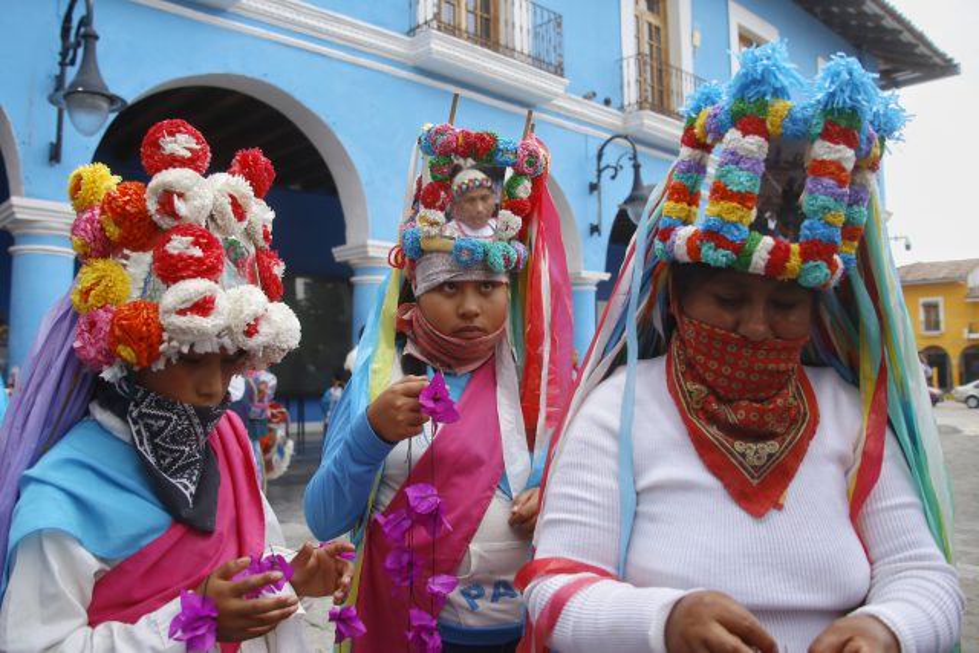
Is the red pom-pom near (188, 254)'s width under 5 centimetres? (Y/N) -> N.
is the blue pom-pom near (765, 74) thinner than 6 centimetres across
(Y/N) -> N.
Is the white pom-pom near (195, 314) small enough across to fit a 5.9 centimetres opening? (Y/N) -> N.
